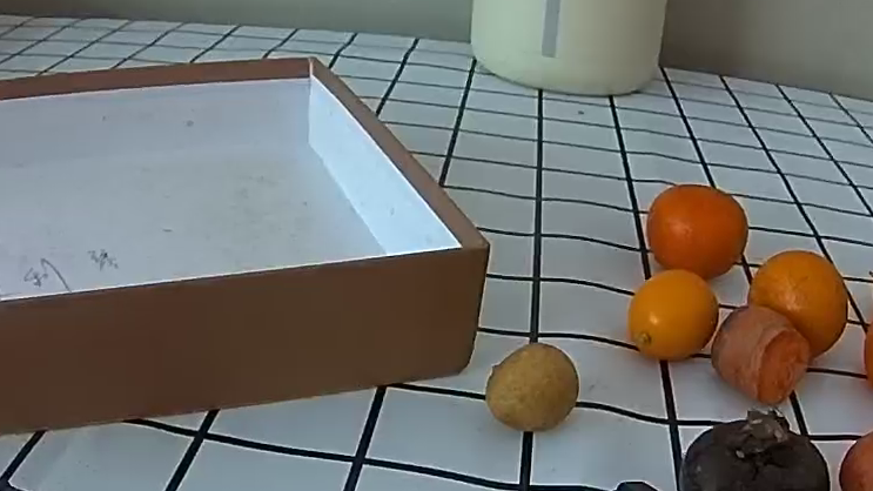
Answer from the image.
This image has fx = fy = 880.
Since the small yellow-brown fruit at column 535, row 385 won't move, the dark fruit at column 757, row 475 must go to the left in the image to meet it.
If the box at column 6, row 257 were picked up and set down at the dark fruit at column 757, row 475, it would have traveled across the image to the right.
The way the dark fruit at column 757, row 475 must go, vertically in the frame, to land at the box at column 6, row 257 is up.
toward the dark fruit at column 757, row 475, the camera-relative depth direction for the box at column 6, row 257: closer
